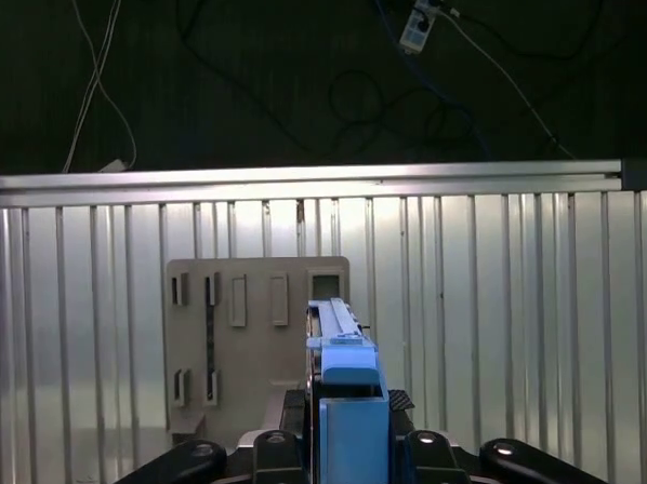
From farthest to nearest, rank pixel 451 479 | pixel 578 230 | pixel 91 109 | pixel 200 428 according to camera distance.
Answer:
1. pixel 91 109
2. pixel 578 230
3. pixel 200 428
4. pixel 451 479

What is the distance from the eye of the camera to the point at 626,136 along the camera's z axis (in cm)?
138.0

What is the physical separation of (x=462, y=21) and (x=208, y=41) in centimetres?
79.7

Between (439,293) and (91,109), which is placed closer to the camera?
(439,293)

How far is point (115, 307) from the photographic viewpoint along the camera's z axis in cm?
48.9

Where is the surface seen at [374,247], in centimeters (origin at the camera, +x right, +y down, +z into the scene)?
(5.9, 0.7, 50.1)

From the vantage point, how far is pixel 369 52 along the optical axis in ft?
4.38

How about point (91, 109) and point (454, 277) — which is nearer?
point (454, 277)

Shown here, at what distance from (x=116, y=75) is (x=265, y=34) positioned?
19.03 inches

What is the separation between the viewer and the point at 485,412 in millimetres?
501

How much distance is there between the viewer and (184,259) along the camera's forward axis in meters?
0.48

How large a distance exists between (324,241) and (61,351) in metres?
0.33

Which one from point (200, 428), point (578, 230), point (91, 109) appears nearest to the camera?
point (200, 428)

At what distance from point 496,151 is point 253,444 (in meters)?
1.41

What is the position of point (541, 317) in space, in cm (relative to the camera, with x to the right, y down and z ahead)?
(25.6, 8.8, 50.5)

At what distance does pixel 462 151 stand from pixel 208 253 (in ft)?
3.53

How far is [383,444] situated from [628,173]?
0.53 metres

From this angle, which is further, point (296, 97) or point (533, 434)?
point (296, 97)

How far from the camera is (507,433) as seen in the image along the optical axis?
50.2 centimetres

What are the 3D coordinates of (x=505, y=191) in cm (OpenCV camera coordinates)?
(21.3, -5.9, 50.4)

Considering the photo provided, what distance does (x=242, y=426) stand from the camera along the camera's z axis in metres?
0.48

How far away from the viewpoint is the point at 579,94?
137.1cm

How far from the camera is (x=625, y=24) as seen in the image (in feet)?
4.52
